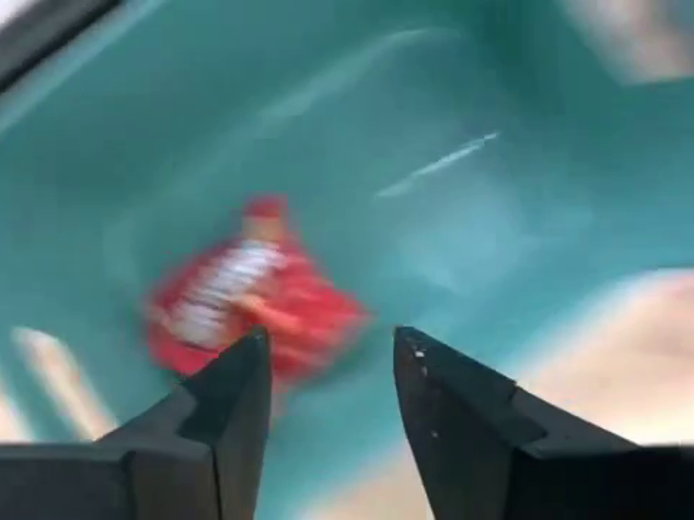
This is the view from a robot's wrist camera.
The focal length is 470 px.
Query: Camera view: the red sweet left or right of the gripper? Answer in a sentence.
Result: Aligning the TCP with the red sweet requires a shift to the left.
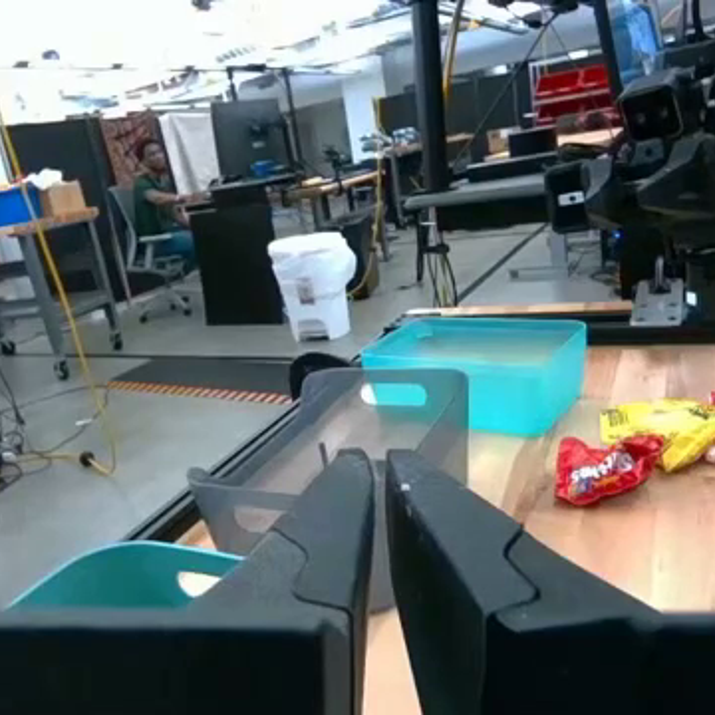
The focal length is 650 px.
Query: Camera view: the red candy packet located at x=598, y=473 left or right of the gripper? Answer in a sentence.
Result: Aligning the TCP with the red candy packet located at x=598, y=473 requires a shift to the right.
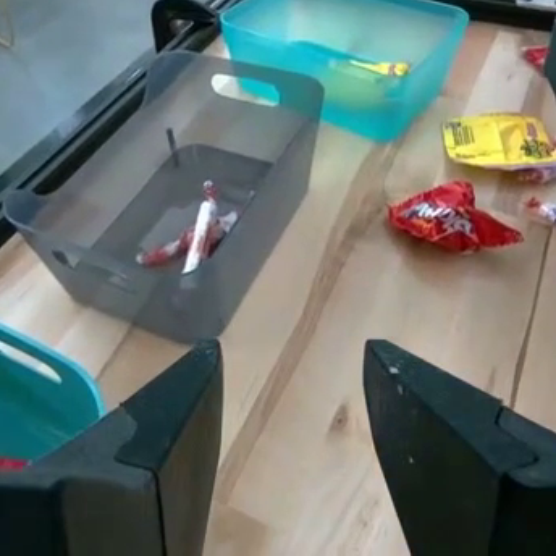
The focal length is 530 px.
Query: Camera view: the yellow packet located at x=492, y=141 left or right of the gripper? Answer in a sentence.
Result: Aligning the TCP with the yellow packet located at x=492, y=141 requires a shift to the right.
